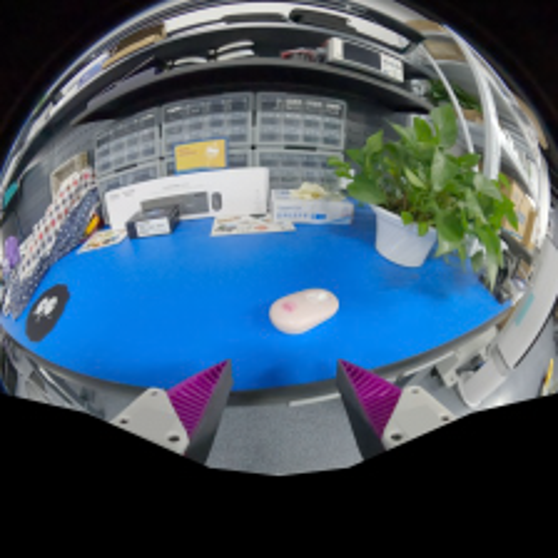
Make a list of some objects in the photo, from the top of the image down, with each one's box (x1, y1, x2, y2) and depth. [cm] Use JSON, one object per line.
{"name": "yellow box", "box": [174, 140, 227, 174], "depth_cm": 49.6}
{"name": "white electronic device", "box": [105, 167, 269, 229], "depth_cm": 56.1}
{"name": "white tissue box", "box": [272, 189, 354, 224], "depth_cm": 54.6}
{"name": "small black box", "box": [127, 207, 179, 239], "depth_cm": 49.1}
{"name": "paper card", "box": [212, 214, 294, 237], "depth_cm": 57.1}
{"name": "paper card", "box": [77, 229, 127, 254], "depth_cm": 51.7}
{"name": "white computer mouse", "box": [269, 289, 339, 334], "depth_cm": 26.3}

